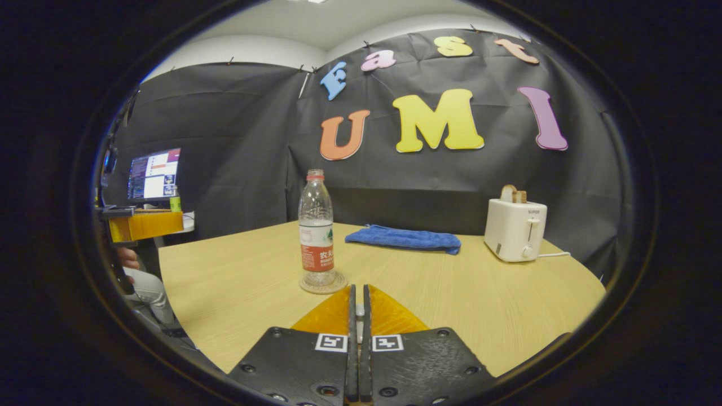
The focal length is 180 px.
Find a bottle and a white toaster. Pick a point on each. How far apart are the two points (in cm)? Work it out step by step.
Bottle: pixel (314, 204), depth ~ 27.1 cm
White toaster: pixel (517, 216), depth ~ 29.5 cm
Gap across the image ~ 42.6 cm
Depth gap = 29.5 - 27.1 = 2.4 cm
Straight-line distance = sqrt(gap across the image**2 + depth gap**2) = sqrt(42.6**2 + 2.4**2) = 42.7 cm
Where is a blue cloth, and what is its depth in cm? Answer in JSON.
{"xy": [374, 235], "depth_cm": 56.5}
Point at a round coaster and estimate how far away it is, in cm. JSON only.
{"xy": [337, 285], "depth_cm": 28.6}
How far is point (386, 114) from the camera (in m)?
0.718
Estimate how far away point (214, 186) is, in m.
0.818
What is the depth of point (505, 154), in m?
0.441
